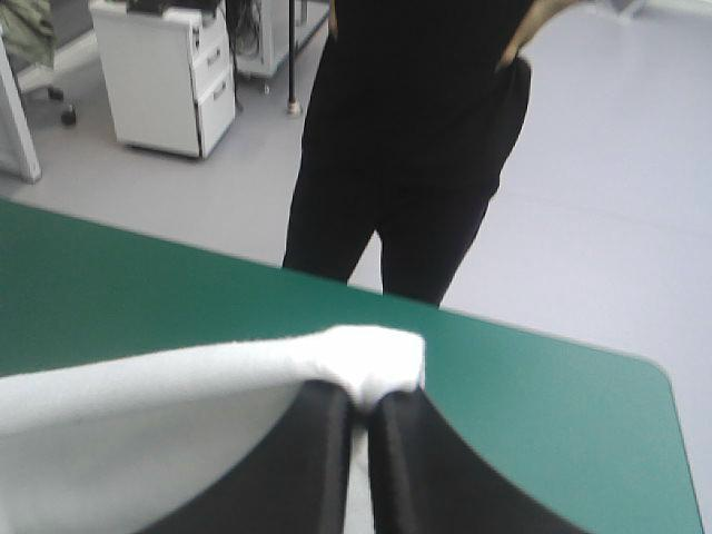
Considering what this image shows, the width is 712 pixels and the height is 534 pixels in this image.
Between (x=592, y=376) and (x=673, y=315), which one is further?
(x=673, y=315)

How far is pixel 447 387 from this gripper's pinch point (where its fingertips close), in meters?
0.620

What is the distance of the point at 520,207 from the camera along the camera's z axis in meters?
2.341

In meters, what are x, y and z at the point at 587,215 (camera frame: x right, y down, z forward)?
(0.988, -0.110, 2.341)

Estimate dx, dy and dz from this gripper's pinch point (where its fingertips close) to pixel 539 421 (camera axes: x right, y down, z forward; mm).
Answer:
(227, 190, 562)

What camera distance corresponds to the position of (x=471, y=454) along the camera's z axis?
0.079 metres

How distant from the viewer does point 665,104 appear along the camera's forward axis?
3.240m

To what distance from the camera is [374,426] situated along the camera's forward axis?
95mm

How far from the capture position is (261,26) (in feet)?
9.315

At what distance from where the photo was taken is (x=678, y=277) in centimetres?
209.1

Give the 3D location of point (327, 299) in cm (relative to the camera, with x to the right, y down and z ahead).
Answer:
(-4.0, 8.7, 81.0)

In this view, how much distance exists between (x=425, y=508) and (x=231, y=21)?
9.627ft

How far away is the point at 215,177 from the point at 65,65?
4.320 feet

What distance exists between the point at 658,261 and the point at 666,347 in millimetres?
450

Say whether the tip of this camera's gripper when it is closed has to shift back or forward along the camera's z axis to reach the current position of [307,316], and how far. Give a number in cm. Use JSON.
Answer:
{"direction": "forward", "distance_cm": 65.9}

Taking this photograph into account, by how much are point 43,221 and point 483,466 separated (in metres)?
0.959

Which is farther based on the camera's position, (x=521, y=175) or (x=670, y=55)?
(x=670, y=55)

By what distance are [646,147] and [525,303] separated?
57.42 inches

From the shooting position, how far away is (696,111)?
3.200 m

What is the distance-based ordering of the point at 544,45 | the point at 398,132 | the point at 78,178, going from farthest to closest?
the point at 544,45, the point at 78,178, the point at 398,132

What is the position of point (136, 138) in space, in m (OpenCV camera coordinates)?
(-0.965, -0.454, 2.447)

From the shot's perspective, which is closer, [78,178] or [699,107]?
[78,178]

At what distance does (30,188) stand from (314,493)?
2.530 meters

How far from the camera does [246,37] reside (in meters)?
2.903

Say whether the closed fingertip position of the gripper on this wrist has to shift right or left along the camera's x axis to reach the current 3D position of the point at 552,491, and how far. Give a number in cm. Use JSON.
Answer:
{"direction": "right", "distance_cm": 21.8}

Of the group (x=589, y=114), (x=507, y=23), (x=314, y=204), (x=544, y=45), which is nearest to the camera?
(x=507, y=23)

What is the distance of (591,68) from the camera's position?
353.8 cm
